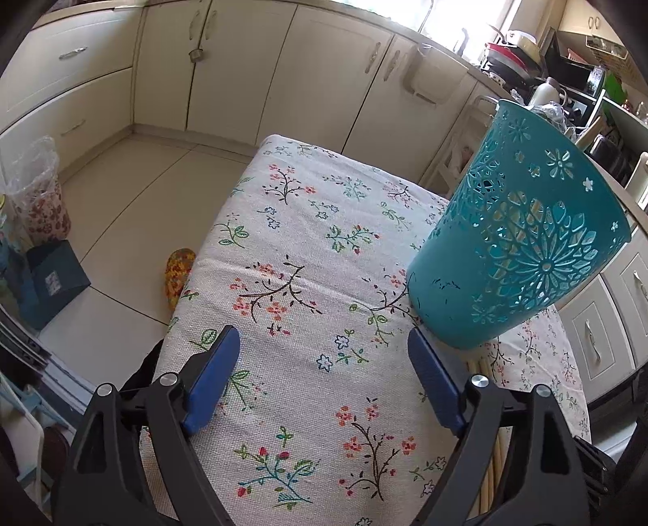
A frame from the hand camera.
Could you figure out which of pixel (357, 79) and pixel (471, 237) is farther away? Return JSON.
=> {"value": "pixel (357, 79)"}
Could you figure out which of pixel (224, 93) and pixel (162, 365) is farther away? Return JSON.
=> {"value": "pixel (224, 93)"}
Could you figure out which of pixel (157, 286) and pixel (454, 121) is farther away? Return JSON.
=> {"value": "pixel (454, 121)"}
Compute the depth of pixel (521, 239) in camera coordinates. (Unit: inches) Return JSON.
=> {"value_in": 4.0}
